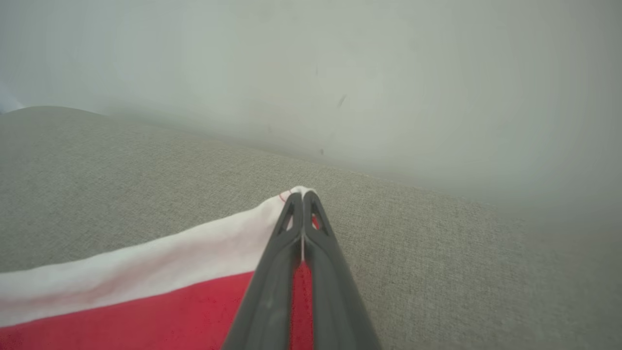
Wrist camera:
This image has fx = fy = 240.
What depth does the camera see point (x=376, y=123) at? 313 mm
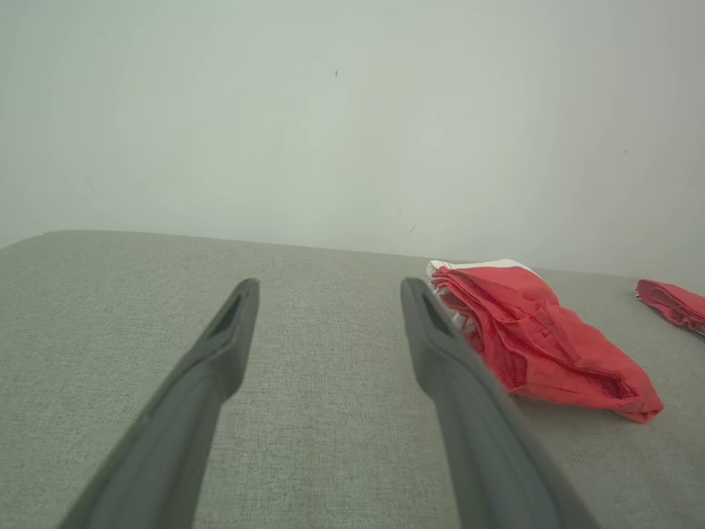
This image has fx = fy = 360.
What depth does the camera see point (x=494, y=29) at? 595 mm
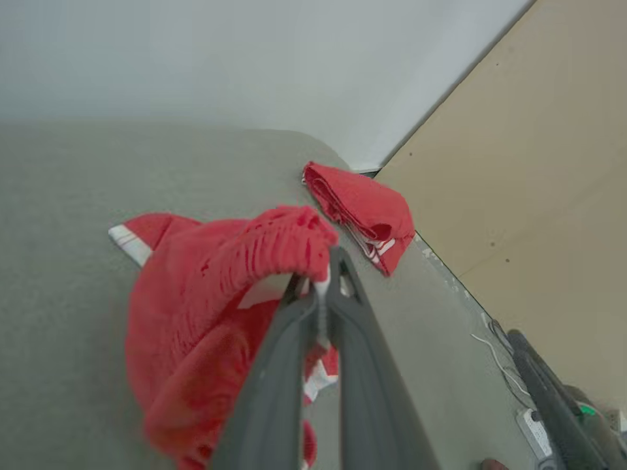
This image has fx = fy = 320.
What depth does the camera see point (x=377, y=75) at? 854 mm
